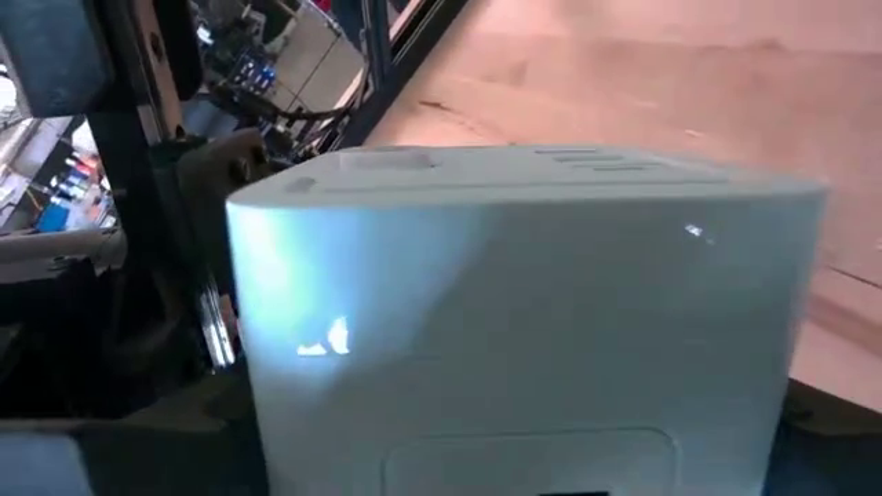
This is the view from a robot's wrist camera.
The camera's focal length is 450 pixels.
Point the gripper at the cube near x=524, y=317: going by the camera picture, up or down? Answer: Up
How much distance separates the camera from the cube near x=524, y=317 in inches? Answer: 2 in
